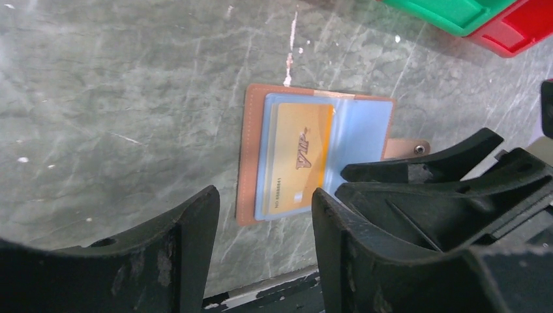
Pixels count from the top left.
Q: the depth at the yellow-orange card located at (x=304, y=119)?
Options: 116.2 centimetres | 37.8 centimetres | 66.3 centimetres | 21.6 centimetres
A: 21.6 centimetres
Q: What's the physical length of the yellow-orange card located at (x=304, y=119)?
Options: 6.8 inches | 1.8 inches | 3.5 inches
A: 3.5 inches
